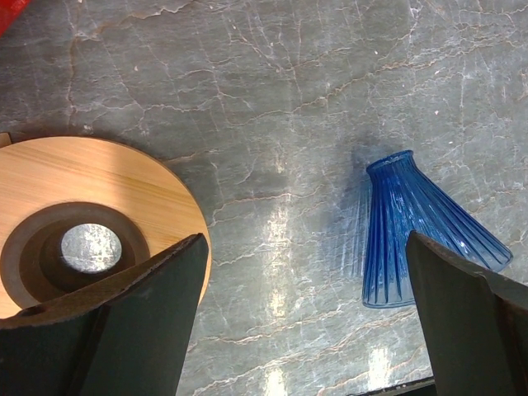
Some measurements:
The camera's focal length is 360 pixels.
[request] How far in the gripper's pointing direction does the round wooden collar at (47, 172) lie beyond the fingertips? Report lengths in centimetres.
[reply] 2.8
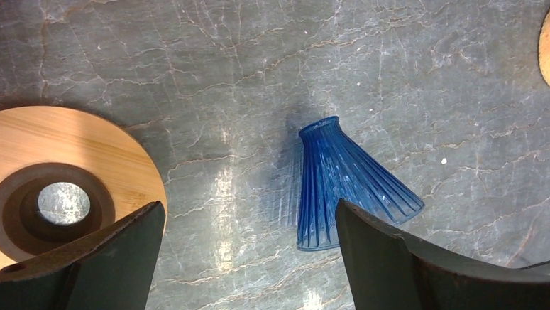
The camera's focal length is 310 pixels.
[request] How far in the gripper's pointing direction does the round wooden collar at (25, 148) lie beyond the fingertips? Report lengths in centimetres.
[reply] 2.8
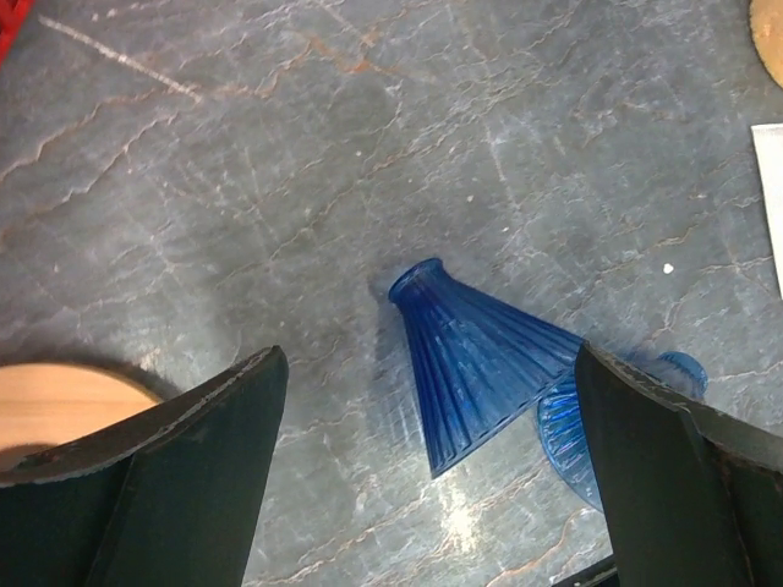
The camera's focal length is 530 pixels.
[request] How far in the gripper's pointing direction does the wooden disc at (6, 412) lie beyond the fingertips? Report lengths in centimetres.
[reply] 0.9
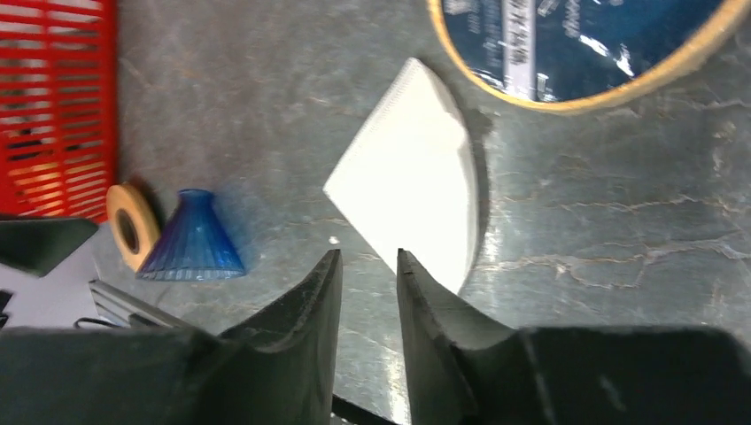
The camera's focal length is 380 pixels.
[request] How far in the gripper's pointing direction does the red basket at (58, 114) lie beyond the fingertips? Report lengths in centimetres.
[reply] 26.2
